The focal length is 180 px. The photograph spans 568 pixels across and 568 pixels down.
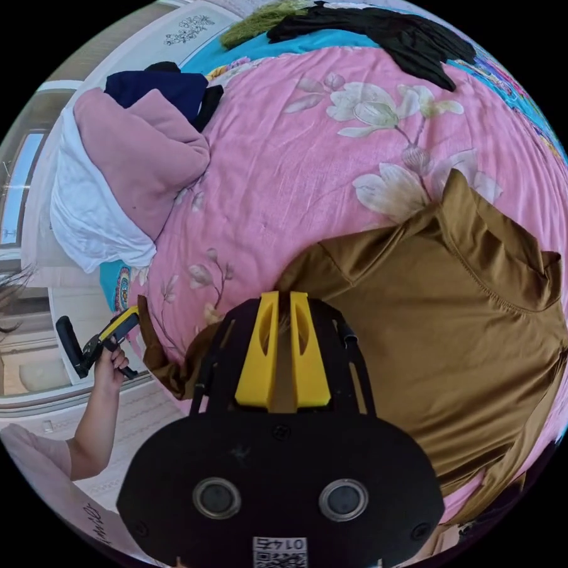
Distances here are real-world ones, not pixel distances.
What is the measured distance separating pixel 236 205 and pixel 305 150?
10.4 cm

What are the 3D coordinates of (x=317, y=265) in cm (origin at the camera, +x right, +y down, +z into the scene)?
(2.9, -1.7, 15.4)

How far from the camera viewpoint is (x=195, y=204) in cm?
24.5

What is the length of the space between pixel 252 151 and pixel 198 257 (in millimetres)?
162

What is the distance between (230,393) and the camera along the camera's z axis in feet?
0.187

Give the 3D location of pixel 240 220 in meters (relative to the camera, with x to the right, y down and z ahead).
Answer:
(-0.052, -0.075, 0.200)

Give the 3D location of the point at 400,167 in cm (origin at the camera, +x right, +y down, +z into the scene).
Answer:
(11.2, -11.5, 12.8)

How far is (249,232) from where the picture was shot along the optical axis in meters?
0.193

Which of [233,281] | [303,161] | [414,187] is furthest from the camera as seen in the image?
[233,281]

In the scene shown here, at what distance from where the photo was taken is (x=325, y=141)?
152mm

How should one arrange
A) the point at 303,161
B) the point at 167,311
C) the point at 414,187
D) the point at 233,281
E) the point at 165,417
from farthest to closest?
the point at 165,417 > the point at 167,311 > the point at 233,281 > the point at 303,161 > the point at 414,187

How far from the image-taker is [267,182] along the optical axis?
0.180 metres

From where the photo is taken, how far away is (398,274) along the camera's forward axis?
5.29 inches

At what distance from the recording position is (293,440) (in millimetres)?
39

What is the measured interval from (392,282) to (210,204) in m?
0.246

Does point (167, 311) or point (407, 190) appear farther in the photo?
point (167, 311)

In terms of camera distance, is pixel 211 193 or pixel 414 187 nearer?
pixel 414 187

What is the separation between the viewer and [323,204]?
15.9cm

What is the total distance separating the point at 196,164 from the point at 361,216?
0.239m

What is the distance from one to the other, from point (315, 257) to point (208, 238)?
0.503ft

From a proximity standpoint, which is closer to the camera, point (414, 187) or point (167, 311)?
point (414, 187)

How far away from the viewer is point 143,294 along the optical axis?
1.121ft

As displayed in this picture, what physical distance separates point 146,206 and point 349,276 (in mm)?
315
